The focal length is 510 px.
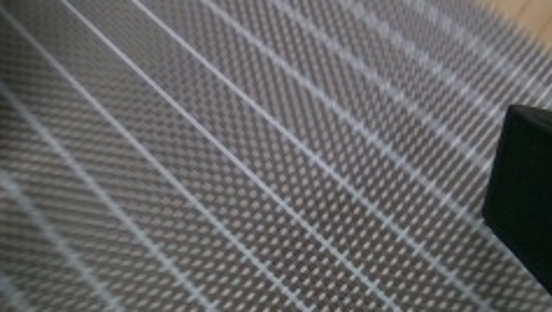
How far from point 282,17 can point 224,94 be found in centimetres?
2.6

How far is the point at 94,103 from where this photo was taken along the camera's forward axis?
0.356 ft

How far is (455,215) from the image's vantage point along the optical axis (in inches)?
4.41

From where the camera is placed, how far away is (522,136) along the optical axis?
8.8cm

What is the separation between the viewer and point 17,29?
4.41 inches

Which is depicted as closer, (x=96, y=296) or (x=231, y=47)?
(x=96, y=296)

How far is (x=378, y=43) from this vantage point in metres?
0.12

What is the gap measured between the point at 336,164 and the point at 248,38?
3.7cm

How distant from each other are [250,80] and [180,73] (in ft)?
0.05

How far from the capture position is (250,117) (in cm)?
11.3

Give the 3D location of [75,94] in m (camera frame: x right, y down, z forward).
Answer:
(-0.045, -0.014, 0.108)

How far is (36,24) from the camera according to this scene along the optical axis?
113mm

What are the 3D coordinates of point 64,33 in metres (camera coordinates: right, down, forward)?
(-0.051, -0.029, 0.113)

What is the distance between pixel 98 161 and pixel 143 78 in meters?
0.02

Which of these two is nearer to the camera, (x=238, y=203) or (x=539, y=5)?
(x=238, y=203)

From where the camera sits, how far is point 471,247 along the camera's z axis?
11.0cm

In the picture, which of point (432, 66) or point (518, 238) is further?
point (432, 66)

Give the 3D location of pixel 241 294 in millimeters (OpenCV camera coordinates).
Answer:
(-7, 27, 99)

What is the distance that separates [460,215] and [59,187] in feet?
0.28

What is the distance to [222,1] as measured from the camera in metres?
0.12

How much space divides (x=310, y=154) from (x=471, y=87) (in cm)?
4.3
